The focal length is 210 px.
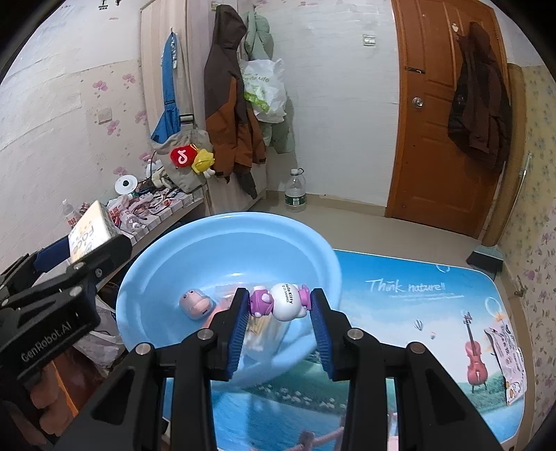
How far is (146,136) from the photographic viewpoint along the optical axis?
101.9 cm

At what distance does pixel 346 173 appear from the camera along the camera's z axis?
4.860 ft

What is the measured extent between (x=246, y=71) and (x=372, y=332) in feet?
4.152

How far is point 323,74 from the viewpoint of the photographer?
3.608 feet

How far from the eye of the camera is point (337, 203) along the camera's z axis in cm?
163.3

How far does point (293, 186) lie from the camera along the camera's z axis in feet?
5.224

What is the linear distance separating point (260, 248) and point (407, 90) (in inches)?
56.15

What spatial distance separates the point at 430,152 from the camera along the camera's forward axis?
1.098 m

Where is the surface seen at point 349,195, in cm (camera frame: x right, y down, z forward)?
(54.6, -33.0, 157.2)

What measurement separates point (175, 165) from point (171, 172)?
0.069 metres

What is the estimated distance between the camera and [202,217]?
3.834 feet

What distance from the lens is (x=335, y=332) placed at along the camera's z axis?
0.261ft

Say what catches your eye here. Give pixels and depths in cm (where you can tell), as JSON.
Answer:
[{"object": "table", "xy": [417, 312], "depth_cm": 25.5}, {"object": "small pink toy", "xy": [195, 304], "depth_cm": 26.3}, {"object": "flat printed packet", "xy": [506, 357]}, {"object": "clear wrapped packet", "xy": [261, 330]}, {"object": "blue basin", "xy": [167, 264], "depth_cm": 27.6}]

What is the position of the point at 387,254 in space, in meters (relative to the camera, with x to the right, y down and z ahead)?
(0.673, 0.106, 1.188)

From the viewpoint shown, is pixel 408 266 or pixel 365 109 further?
pixel 365 109

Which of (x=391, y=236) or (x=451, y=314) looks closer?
(x=451, y=314)

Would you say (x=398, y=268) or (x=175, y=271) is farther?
(x=398, y=268)

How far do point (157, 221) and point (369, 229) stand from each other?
1316mm
